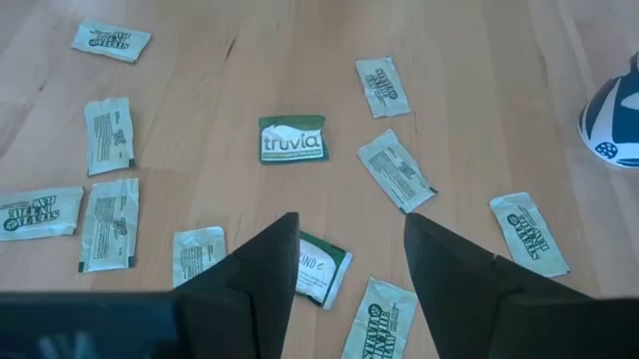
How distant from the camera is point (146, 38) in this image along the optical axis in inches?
11.25

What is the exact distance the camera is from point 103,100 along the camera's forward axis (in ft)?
0.844

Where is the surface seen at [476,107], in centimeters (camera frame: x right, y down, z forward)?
(13.5, -6.0, 27.5)

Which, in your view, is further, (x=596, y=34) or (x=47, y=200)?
(x=596, y=34)

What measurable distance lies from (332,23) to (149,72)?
0.558 ft

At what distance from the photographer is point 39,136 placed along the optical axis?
0.792ft

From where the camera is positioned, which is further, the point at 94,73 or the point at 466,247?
the point at 94,73

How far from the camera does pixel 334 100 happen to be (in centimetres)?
27.0

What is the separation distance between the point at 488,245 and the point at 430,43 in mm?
191

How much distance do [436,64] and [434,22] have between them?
0.180ft

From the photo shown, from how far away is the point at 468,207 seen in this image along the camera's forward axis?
237 millimetres

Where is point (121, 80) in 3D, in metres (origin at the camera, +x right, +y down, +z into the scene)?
(-0.163, -0.081, 0.267)

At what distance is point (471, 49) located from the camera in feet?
0.996

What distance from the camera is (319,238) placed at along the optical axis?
219 mm

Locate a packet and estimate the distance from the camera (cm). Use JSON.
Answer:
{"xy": [321, 269], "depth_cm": 21.0}

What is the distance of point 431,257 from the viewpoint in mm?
84

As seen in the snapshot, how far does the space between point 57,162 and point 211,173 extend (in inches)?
4.38

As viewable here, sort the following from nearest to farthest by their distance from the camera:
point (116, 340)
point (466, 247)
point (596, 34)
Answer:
point (116, 340) → point (466, 247) → point (596, 34)
